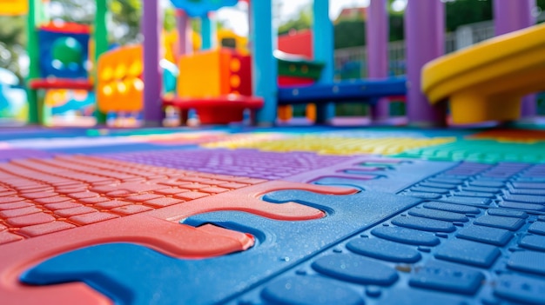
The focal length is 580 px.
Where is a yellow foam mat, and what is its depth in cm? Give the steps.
Location: (335, 145)
Edges: (203, 145), (455, 138)
Size in pixels = √((455 − 203)² + (145 − 138)²) = 252 px
Actual size ≈ 80.6 cm
Depth = focal length × actual size / size in pixels = 580 × 80.6 / 252 = 185.5 cm
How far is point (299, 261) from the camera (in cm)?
112.3
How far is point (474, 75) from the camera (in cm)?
195.4
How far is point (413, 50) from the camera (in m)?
2.452
